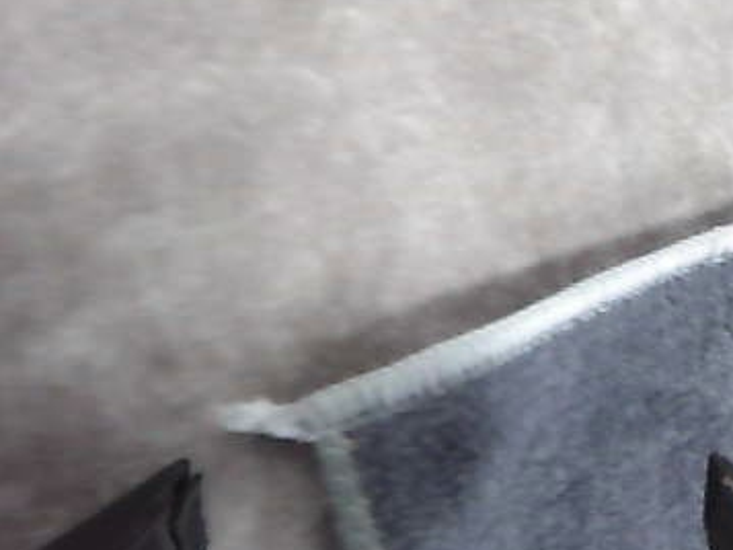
How far does the camera sit from point <93, 290>, in metres? Estimated at 0.126 m.
Estimate the camera's range to point <200, 495>. I need it in metres. 0.120 m from the camera.
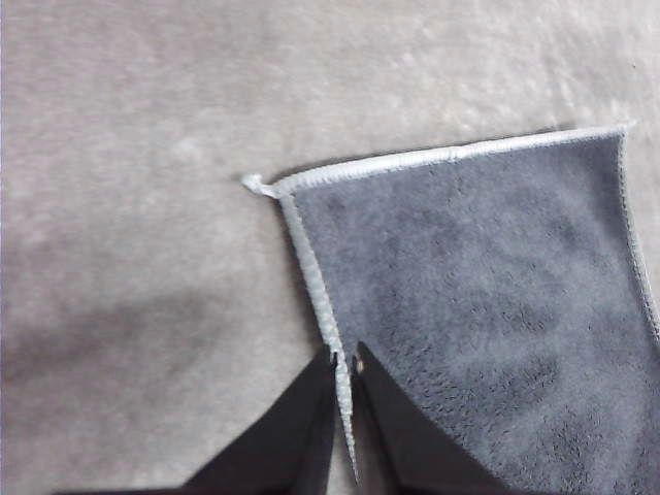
How far does the camera sit from point <259, 55>, in metres? Estimated at 0.184 m.
Estimate the camera's range to point <352, 480>. I need it in metres. 0.168 m from the camera.
